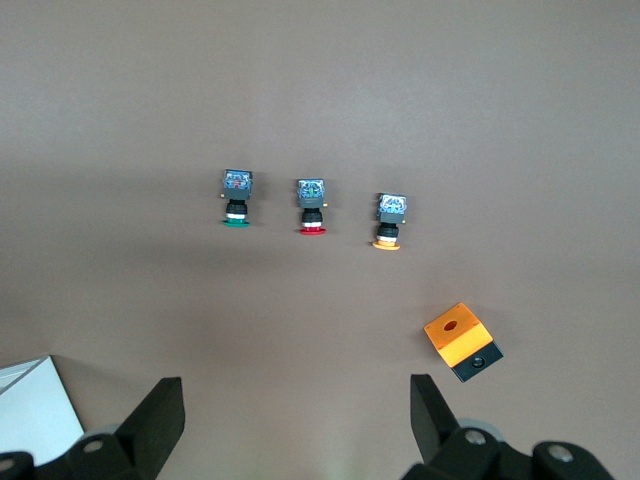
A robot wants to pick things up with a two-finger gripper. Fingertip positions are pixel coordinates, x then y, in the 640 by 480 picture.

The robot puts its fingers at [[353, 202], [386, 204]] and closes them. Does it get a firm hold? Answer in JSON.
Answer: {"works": false, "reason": "finger_hits_object"}

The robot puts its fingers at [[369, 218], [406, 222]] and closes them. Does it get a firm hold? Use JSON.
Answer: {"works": true}

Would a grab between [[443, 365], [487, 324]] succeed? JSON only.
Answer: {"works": true}

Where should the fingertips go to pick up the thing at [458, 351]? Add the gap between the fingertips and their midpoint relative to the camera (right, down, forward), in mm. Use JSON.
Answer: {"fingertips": [[439, 360], [490, 326]], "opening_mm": 90, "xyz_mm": [210, 151, 570]}

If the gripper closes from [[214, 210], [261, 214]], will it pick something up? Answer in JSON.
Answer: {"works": true}

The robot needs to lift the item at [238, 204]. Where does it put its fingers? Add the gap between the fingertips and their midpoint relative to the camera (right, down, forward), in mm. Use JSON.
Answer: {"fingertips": [[219, 195], [259, 198]], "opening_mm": 56, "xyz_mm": [-118, -63, 550]}

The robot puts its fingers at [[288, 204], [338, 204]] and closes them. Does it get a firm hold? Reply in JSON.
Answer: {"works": true}

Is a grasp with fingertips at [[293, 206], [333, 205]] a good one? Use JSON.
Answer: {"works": true}

